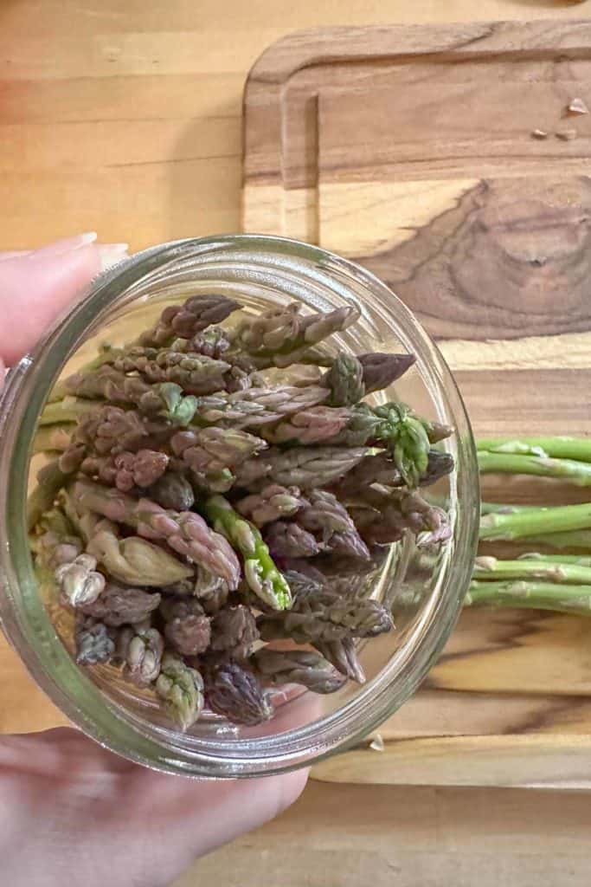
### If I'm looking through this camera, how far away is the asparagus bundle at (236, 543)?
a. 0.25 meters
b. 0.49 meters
a.

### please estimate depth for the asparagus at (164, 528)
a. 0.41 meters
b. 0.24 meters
b.

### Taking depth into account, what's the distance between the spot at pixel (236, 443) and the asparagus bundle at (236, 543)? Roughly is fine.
0.02 meters.

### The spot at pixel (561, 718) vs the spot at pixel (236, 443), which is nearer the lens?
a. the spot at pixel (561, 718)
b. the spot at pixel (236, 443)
b.

